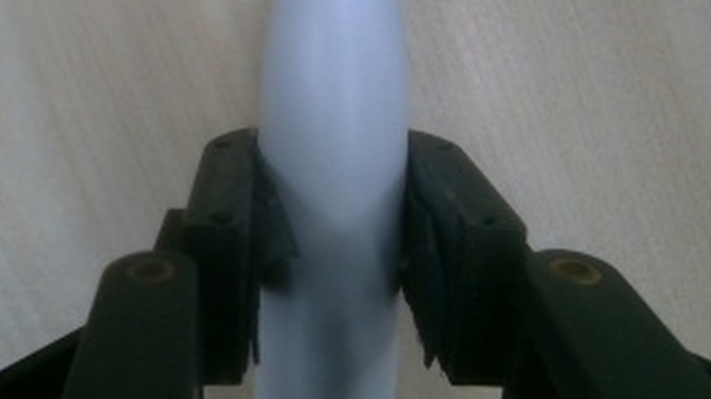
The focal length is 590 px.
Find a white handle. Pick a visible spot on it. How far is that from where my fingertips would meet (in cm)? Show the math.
Where the fingertips would meet: pixel (318, 170), depth ≈ 11.2 cm
White handle: pixel (331, 57), depth ≈ 8.1 cm
Forward = object depth - fingertip depth = 8.1 - 11.2 = -3.1 cm
Right of the fingertips ≈ -0.1 cm
Down from the fingertips ≈ -1.8 cm
Straight-line distance = sqrt(forward^2 + right^2 + down^2) = sqrt((-3.1)^2 + (-0.1)^2 + (-1.8)^2) = 3.6 cm
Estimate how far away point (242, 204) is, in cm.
7.5
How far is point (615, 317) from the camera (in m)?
0.061
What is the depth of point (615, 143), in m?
0.118
